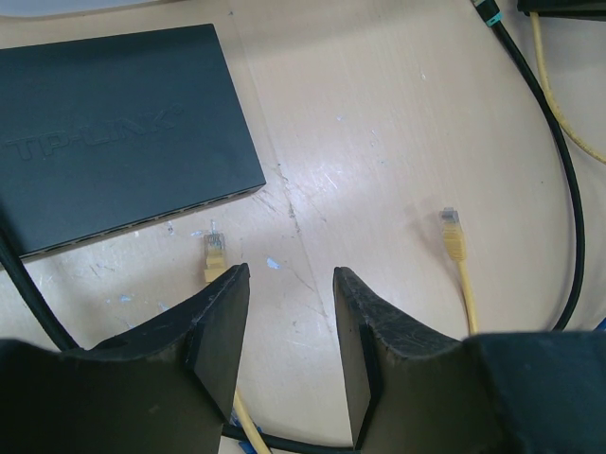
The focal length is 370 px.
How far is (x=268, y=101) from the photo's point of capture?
0.814 ft

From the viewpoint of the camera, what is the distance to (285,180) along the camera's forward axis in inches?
9.74

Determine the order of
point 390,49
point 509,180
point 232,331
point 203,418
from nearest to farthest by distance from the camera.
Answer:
point 203,418, point 232,331, point 390,49, point 509,180

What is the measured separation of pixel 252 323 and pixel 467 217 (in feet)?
0.618

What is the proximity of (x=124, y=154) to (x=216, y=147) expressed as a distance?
0.158ft

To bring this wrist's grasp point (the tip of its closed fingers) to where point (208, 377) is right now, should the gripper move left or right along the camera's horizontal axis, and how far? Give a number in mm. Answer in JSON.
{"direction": "left", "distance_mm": 18}

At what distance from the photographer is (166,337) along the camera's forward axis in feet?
0.258

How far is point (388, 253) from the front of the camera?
269 millimetres

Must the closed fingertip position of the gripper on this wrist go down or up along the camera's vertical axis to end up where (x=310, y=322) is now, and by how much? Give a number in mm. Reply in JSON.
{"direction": "down", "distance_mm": 43}

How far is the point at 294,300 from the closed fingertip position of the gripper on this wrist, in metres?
0.097

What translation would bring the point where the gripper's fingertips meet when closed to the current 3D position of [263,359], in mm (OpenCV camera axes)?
(-21, 64, 83)

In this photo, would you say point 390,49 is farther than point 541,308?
No

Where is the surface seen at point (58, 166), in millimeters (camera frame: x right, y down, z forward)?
(-123, -33, 182)

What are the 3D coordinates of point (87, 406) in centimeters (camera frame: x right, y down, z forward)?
(-2.7, 2.2, 4.6)

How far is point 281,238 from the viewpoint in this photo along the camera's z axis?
243mm

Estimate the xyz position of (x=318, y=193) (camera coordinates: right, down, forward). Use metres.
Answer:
(0.009, -0.027, 0.255)

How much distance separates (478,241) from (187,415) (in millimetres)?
279

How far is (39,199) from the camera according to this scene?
17.8 centimetres

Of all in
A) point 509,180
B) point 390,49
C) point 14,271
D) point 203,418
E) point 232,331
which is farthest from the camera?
point 509,180

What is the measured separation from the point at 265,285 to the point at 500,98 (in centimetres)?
25.9

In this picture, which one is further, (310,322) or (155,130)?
(310,322)

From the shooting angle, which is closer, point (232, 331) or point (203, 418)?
point (203, 418)

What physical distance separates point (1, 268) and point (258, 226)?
0.451 ft

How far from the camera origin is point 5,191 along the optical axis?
17.4 centimetres

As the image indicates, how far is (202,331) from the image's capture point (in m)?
0.084

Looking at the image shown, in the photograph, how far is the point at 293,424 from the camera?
23.5 cm

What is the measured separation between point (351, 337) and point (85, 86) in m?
0.187
